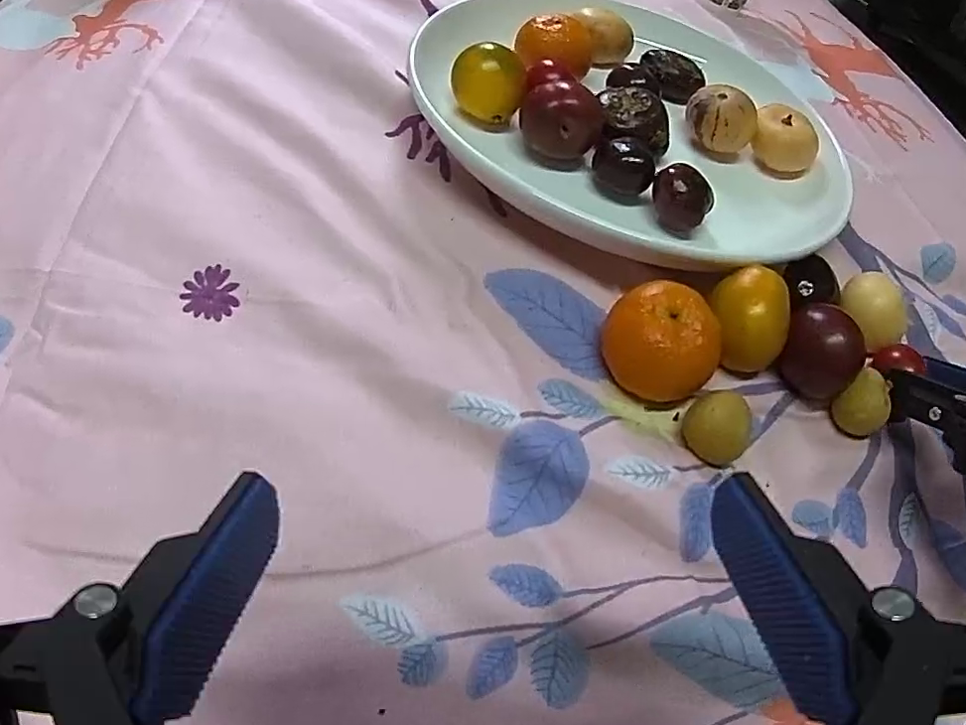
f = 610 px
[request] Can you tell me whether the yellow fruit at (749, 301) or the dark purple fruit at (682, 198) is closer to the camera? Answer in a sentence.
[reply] Between the yellow fruit at (749, 301) and the dark purple fruit at (682, 198), the lens is nearest to the yellow fruit.
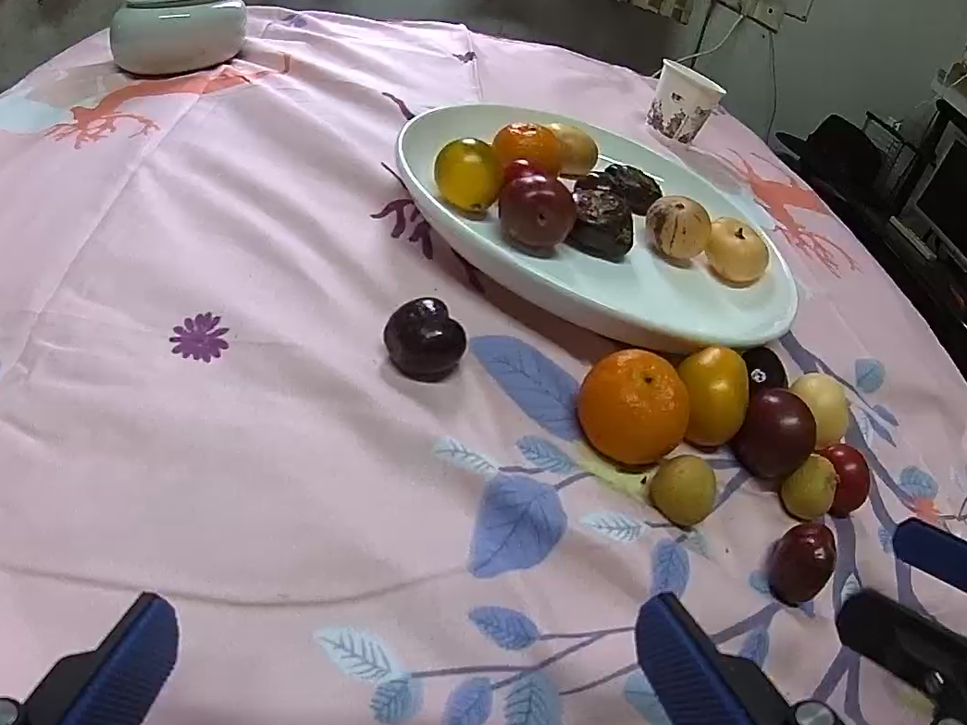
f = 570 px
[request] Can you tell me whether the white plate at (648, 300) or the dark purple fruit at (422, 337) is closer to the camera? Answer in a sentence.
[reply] Between the white plate at (648, 300) and the dark purple fruit at (422, 337), the lens is nearest to the dark purple fruit.
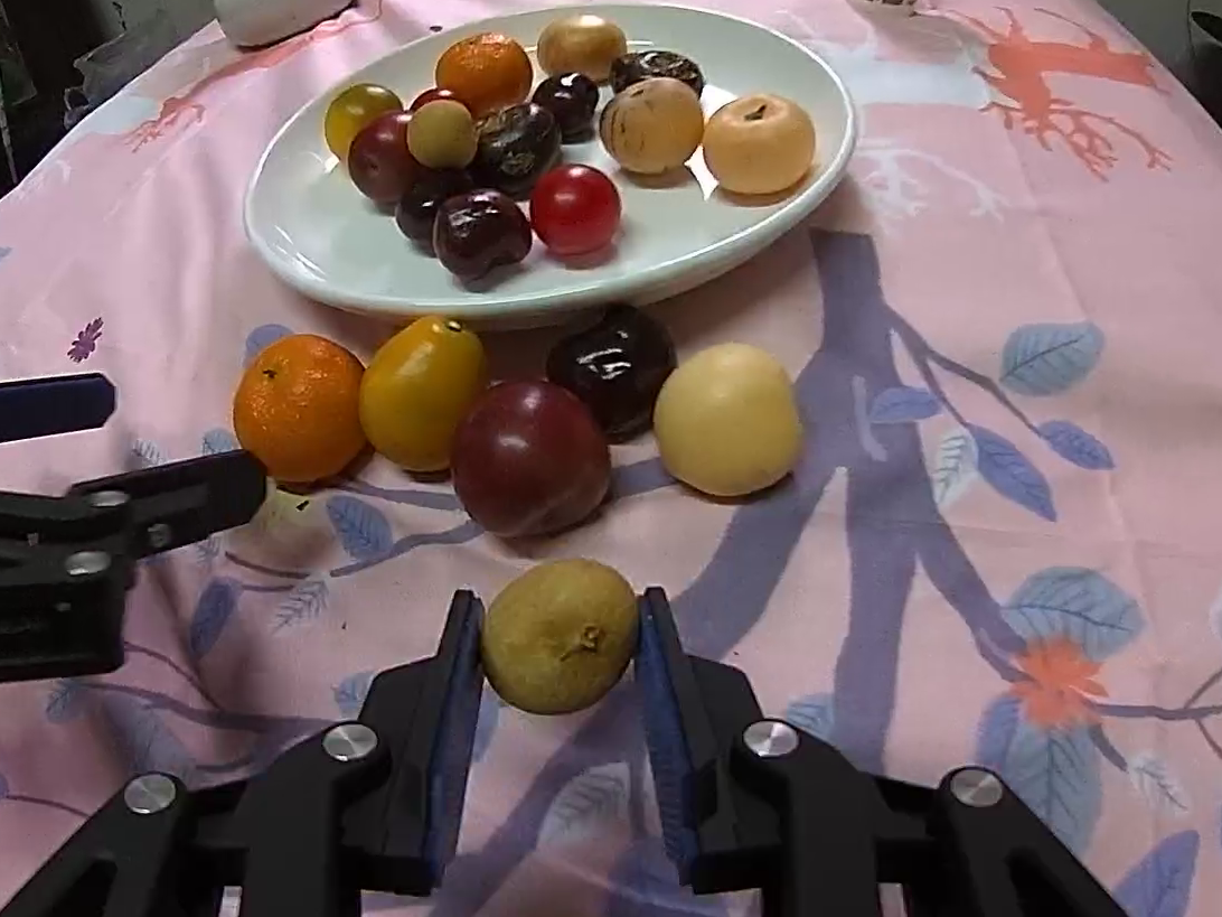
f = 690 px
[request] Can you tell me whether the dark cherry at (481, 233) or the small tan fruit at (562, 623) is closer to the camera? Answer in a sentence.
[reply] Between the dark cherry at (481, 233) and the small tan fruit at (562, 623), the lens is nearest to the small tan fruit.
